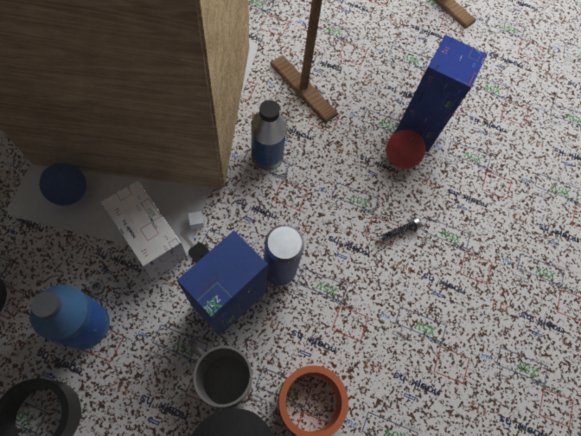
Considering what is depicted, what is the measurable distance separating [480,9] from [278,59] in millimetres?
451

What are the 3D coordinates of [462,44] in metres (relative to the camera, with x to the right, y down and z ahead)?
(0.256, -0.259, 0.714)

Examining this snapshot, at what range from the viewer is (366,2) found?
982 mm

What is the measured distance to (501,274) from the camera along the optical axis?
2.569 feet

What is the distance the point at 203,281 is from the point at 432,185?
45.4cm

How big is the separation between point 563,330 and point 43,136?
2.775ft

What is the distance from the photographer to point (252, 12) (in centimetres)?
95.1

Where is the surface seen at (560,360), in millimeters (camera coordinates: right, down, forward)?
(417, 219, 738)

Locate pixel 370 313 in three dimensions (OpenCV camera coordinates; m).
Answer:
(0.124, 0.148, 0.744)

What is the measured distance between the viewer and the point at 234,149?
83.4 cm

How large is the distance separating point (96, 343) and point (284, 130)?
1.370ft

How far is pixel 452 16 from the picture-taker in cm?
97.8

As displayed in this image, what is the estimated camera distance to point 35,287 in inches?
28.47

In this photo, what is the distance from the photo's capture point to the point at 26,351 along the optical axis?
2.260 feet

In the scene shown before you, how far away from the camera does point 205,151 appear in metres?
0.692

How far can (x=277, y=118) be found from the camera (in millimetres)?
708

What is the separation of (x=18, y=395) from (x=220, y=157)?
0.420 meters
